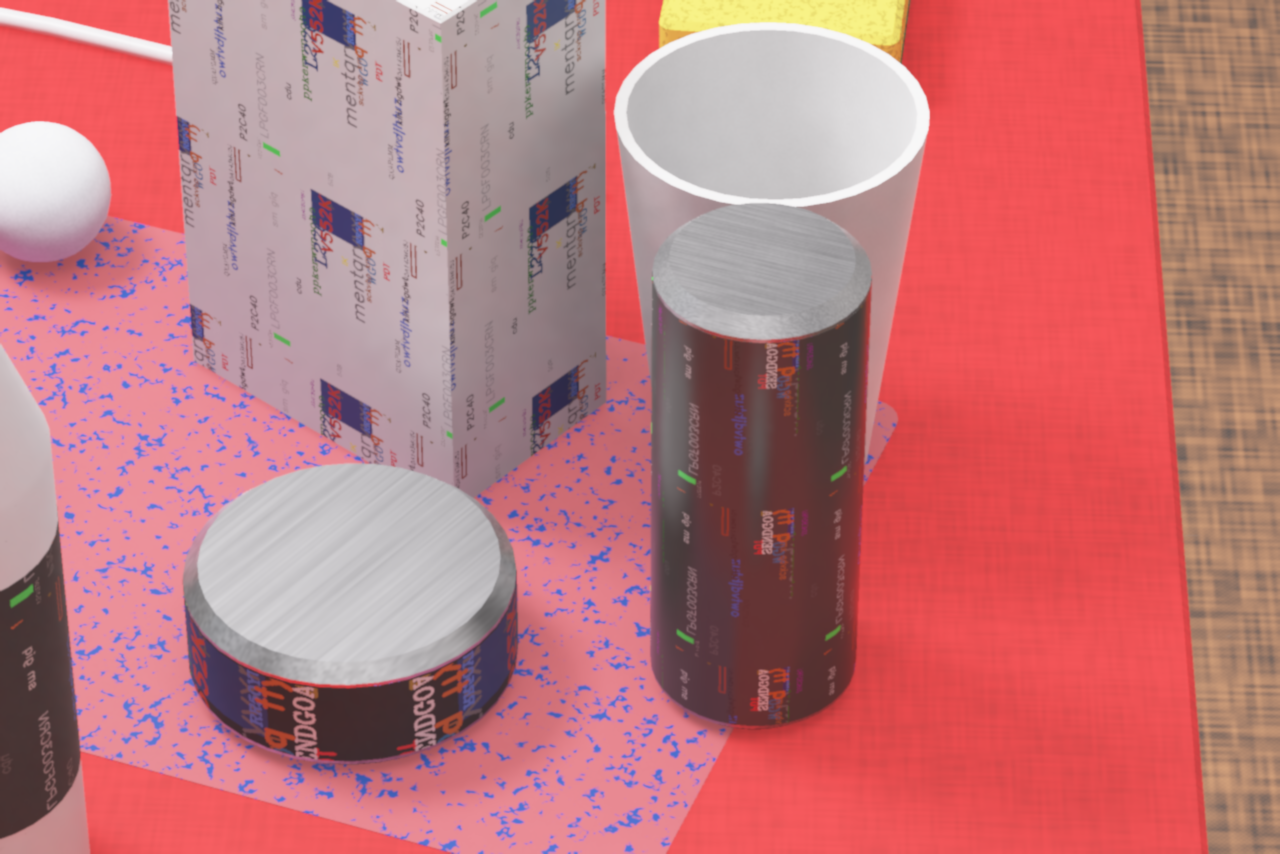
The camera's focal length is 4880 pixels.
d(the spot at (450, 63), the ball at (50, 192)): 0.19 meters
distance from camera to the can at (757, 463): 1.18 meters
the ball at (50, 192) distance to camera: 1.37 meters
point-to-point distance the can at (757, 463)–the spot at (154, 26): 0.37 meters
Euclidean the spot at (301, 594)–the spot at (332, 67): 0.14 meters
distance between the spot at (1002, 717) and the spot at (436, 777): 0.15 meters
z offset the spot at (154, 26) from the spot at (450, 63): 0.27 meters
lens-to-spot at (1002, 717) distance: 1.25 meters
